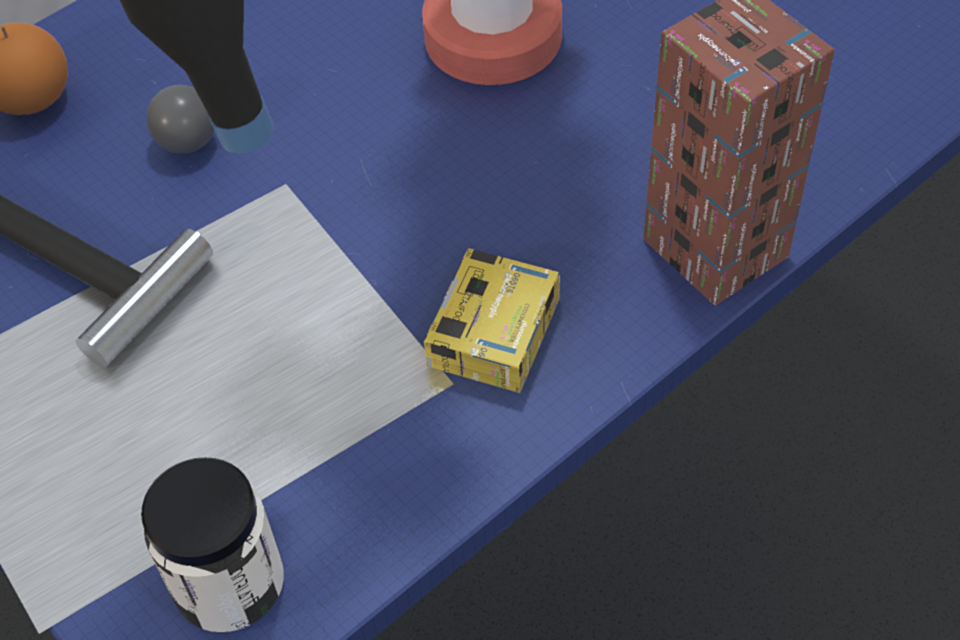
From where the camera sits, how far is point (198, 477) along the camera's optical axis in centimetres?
78.2

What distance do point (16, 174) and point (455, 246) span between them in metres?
0.337

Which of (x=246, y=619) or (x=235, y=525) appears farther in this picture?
(x=246, y=619)

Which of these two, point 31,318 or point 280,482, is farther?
point 31,318

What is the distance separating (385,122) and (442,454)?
0.295 m

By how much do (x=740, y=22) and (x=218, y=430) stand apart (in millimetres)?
414

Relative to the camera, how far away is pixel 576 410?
0.915 metres

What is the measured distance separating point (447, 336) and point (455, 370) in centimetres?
2.7

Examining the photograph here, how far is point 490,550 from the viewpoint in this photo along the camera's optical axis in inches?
61.92

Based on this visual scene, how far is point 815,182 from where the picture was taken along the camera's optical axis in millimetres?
1021

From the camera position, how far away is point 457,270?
37.32 inches

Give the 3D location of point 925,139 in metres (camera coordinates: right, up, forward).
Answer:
(0.327, 0.132, 1.041)

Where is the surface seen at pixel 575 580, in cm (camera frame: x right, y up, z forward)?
(10.4, -28.4, 154.8)

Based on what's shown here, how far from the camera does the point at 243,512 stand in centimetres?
76.8

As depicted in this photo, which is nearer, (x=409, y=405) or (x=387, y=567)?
(x=387, y=567)

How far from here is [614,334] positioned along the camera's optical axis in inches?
37.37

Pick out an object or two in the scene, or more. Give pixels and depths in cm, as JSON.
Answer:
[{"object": "jar", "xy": [212, 544], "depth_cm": 75.7}, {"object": "box", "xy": [732, 141], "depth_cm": 83.6}]

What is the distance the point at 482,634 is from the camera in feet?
4.971
